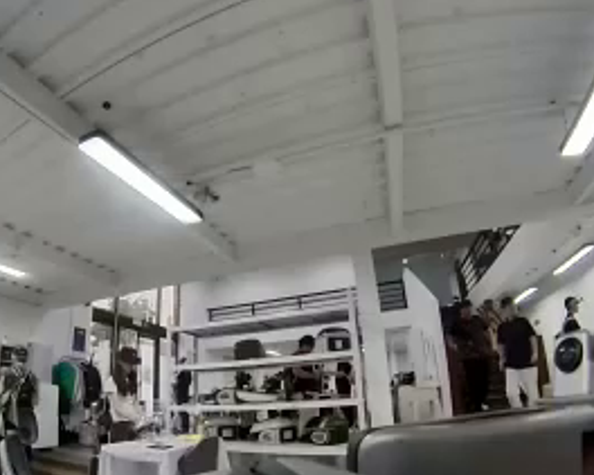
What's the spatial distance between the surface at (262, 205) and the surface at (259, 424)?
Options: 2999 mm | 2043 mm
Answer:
2043 mm
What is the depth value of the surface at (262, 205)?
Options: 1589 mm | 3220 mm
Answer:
3220 mm
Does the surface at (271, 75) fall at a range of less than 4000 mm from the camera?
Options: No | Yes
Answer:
Yes
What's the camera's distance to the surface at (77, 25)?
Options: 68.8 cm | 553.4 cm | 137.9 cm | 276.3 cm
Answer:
137.9 cm
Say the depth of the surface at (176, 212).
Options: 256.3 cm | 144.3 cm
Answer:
256.3 cm
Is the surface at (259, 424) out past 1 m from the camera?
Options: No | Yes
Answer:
Yes
